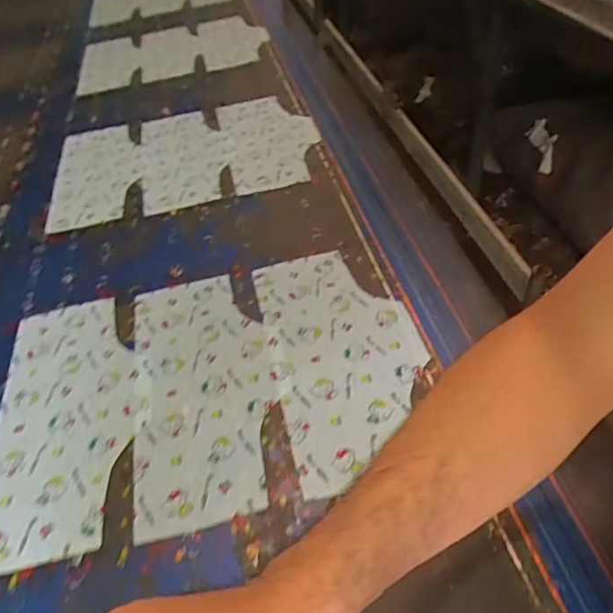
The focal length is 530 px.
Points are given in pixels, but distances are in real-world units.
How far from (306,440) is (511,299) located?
0.299m

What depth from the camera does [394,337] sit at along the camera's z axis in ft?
1.925

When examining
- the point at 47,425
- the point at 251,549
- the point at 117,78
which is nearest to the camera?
the point at 251,549

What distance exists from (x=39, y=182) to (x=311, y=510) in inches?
28.94

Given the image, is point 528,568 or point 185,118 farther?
point 185,118

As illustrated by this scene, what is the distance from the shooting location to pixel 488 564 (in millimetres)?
421

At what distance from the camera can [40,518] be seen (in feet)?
1.575

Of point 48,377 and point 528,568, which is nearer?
point 528,568

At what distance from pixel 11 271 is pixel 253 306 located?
36.0 centimetres

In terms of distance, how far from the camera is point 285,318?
0.622 metres

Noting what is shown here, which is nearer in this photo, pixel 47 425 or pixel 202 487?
pixel 202 487

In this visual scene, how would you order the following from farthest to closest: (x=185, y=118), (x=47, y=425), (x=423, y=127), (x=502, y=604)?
(x=423, y=127) > (x=185, y=118) > (x=47, y=425) > (x=502, y=604)

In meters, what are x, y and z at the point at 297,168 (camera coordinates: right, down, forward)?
(-0.014, -0.222, 0.849)

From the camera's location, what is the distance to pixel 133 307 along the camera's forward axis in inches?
26.34

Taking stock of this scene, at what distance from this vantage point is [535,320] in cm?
31.7

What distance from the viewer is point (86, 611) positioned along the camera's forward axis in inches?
16.61

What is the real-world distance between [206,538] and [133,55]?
1151 mm

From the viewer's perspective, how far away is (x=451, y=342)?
0.590 m

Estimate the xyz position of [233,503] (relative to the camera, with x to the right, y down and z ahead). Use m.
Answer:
(-0.066, 0.177, 0.473)

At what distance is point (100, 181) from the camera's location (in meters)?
0.882

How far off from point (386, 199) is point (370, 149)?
5.16 inches

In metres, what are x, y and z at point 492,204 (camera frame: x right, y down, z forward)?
(0.786, -0.433, 2.225)

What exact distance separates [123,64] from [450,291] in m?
0.975
